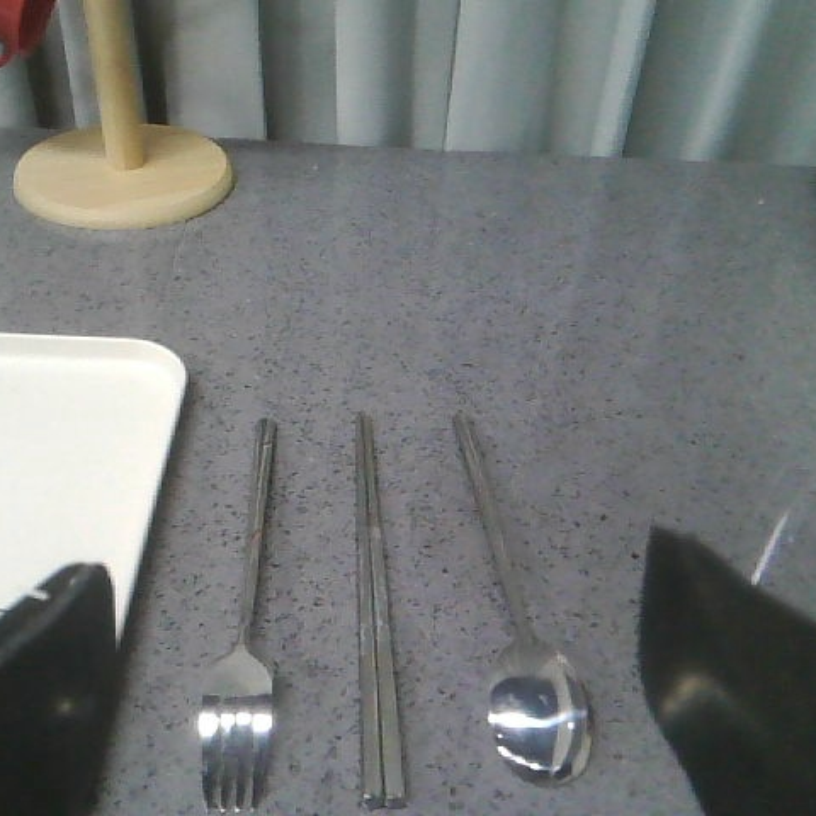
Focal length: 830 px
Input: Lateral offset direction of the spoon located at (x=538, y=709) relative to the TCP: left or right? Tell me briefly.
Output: From what I can see, right.
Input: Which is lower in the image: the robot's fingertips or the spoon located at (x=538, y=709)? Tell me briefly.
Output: The spoon located at (x=538, y=709) is lower in the image.
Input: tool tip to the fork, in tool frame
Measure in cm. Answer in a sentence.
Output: The move is 5.0 centimeters to the left, 13.2 centimeters down and 13.4 centimeters forward.
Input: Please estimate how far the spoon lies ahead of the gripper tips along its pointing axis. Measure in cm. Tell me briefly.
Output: 14.4 centimeters more.
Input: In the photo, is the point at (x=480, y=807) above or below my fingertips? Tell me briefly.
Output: The point at (x=480, y=807) appears below the fingertips in the photo.
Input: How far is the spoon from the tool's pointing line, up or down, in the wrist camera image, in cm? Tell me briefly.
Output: Roughly 14.2 centimeters down.
